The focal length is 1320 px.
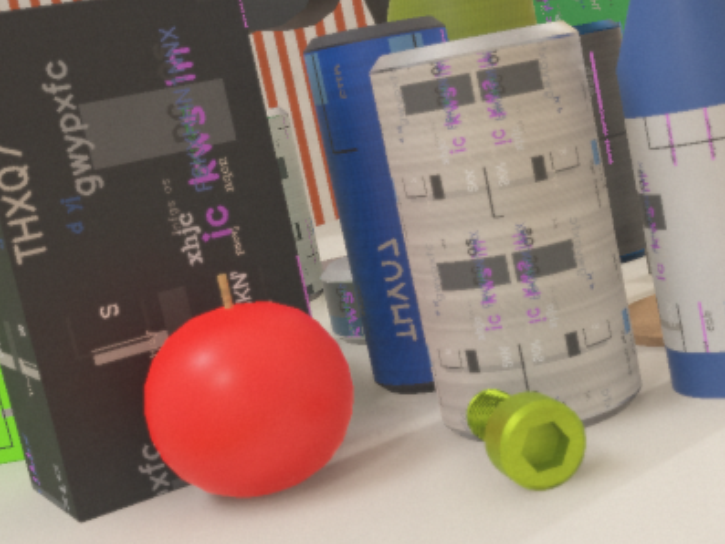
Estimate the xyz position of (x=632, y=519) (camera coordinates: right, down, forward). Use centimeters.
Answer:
(6.6, 6.0, 31.7)

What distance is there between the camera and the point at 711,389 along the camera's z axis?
1.308 feet

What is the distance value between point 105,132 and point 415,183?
0.098 metres

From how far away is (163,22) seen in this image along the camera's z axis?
42.6cm

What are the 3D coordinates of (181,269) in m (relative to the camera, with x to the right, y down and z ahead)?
(-0.057, -0.001, 0.431)

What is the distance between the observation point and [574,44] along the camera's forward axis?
39.4 centimetres

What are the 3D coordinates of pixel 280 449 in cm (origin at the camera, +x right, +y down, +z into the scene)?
(-2.3, 5.1, 38.3)

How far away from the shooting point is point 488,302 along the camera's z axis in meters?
0.391

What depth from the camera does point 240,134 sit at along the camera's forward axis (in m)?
0.438

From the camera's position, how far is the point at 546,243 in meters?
0.387

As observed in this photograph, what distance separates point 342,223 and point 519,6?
115mm

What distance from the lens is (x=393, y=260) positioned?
0.476m

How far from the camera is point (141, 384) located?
42.7 cm

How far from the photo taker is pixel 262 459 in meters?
0.382
